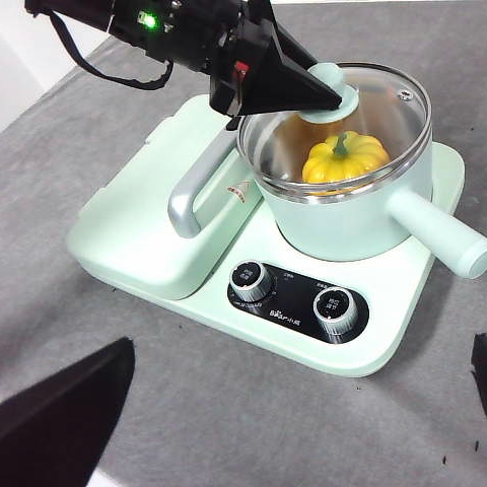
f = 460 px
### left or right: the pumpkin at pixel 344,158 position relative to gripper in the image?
right

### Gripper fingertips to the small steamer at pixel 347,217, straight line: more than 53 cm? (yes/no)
No.

